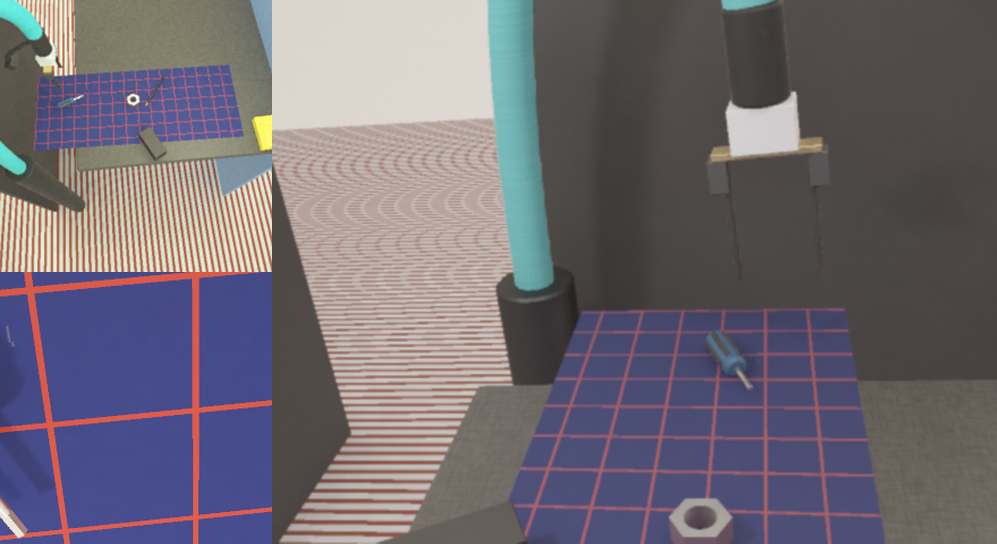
1. Range to point x=251, y=410, in inches? Answer in JSON.
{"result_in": 9.1}
2. Point x=177, y=465 from point x=251, y=410, distance, in inches? Answer in JSON.
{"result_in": 1.2}
3. Report the depth value at point x=210, y=499. Report lengths in inches. Answer in JSON.
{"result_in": 9.9}
4. How far into the scene is point x=177, y=465, counting from the camera, in inches? Answer in JSON.
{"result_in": 9.5}
5. Report the depth value at point x=211, y=463. Report lengths in inches. Answer in JSON.
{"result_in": 9.5}
6. Taking depth into account, what's the distance between point x=211, y=463 and point x=210, y=499, in inches? Answer in JSON.
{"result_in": 0.6}
